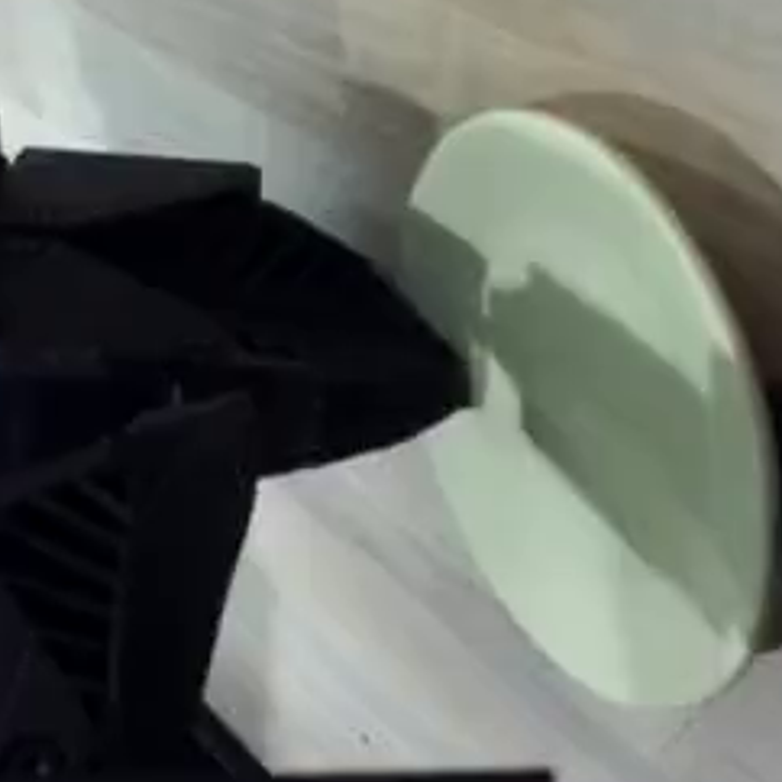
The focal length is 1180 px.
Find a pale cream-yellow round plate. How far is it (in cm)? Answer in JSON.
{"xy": [605, 460], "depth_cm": 21.8}
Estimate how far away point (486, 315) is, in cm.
24.0
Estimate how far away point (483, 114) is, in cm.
21.7
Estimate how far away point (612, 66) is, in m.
0.21
